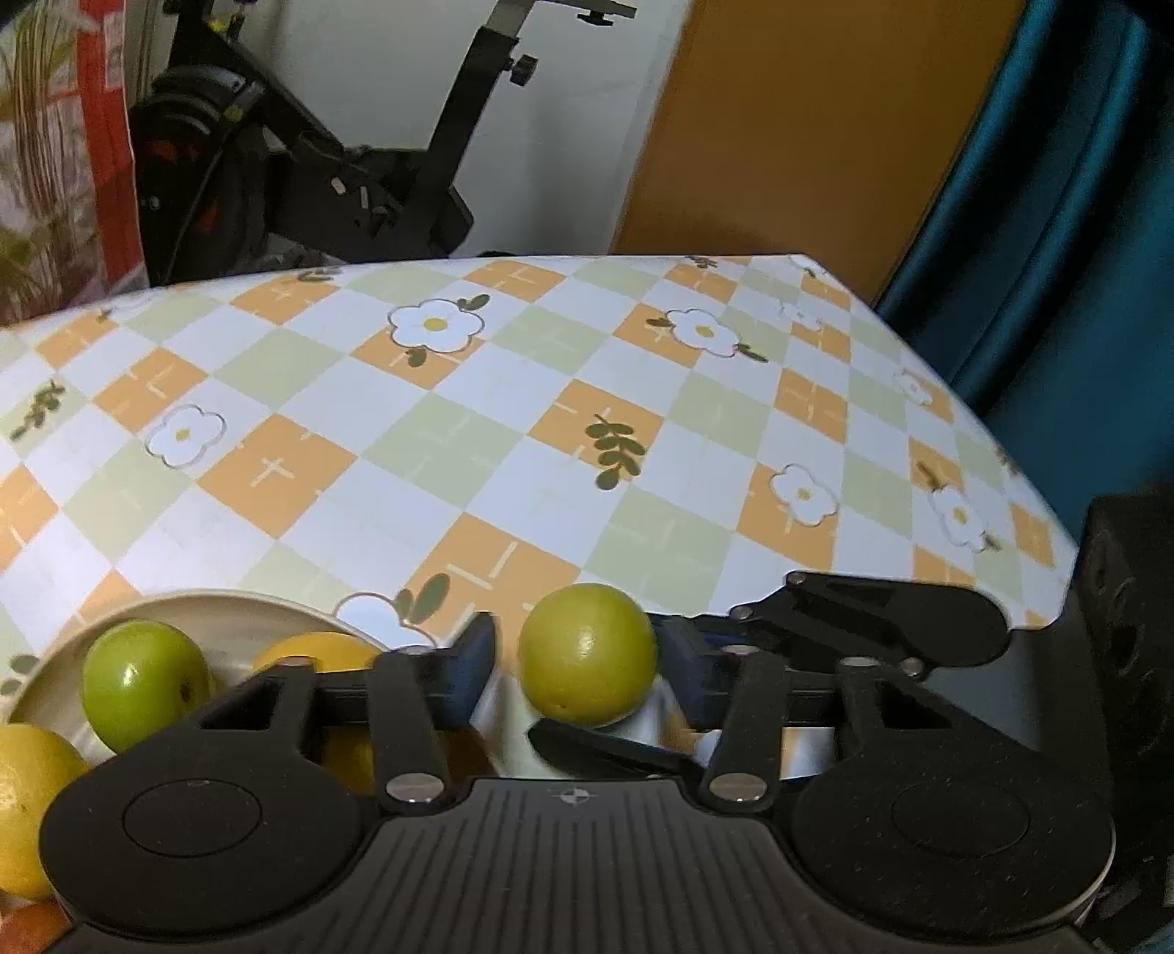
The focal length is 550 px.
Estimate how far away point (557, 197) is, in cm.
105.0
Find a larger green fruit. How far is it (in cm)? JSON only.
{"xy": [144, 674], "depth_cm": 11.1}
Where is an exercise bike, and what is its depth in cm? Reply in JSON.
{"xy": [218, 190], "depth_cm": 74.2}
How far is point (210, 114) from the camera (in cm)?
61.5
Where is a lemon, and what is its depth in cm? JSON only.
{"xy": [585, 643], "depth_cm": 14.8}
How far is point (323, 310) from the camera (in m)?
0.293
